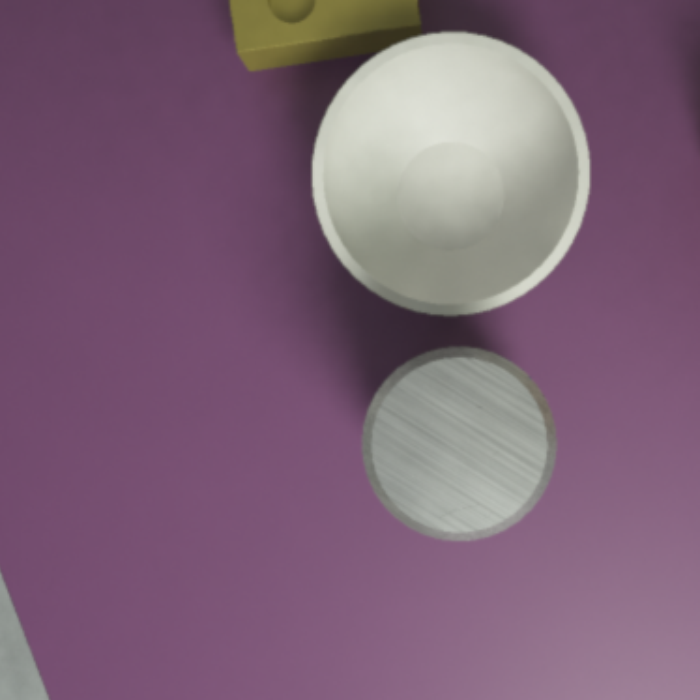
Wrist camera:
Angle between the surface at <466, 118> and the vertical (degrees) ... 50
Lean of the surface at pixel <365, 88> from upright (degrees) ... 12
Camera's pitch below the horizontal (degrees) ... 83
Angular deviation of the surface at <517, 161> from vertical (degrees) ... 51
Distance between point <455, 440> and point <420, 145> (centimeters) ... 17
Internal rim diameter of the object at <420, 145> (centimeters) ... 11
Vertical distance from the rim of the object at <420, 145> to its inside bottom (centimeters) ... 5
